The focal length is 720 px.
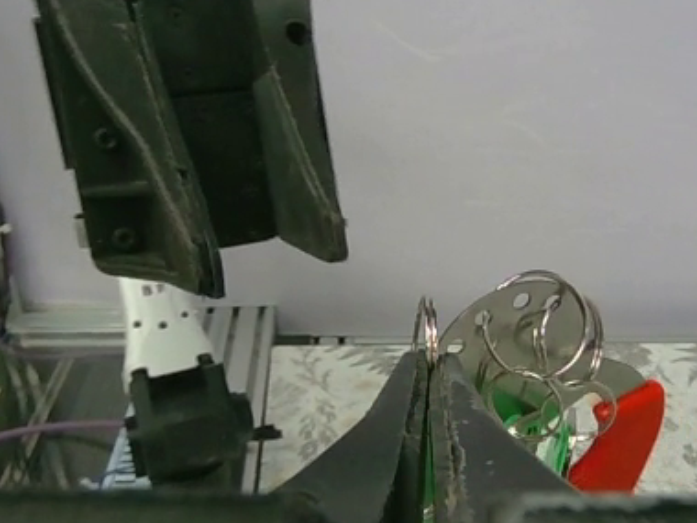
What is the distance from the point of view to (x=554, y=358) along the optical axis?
157 mm

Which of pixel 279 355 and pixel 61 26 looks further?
pixel 279 355

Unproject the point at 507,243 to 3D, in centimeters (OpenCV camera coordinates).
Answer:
(18.8, -2.2, 83.7)

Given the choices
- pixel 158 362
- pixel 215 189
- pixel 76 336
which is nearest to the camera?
pixel 215 189

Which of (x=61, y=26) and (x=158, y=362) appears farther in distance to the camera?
(x=158, y=362)

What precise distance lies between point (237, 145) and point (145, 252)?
46 millimetres

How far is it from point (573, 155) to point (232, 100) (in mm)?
622

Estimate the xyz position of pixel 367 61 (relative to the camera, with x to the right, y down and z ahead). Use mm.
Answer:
(21, -202, 734)

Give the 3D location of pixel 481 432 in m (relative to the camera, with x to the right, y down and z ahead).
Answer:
(0.019, 0.024, 0.098)

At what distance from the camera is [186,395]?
52.8 centimetres

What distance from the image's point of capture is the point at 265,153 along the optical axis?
236mm

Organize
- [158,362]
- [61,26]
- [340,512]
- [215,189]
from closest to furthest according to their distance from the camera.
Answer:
1. [340,512]
2. [61,26]
3. [215,189]
4. [158,362]

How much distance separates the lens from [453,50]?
727 millimetres

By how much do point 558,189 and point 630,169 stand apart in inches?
3.34

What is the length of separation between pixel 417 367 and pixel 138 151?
93mm

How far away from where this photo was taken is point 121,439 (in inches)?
26.94

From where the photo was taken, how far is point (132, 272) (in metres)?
0.216

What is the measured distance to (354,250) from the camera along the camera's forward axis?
2.771ft

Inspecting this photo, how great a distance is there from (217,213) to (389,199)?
0.582 meters

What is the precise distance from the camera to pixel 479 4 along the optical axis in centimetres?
70.5

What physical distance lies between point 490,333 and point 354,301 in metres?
0.729

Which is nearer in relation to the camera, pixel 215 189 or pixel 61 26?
pixel 61 26

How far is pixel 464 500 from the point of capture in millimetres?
74
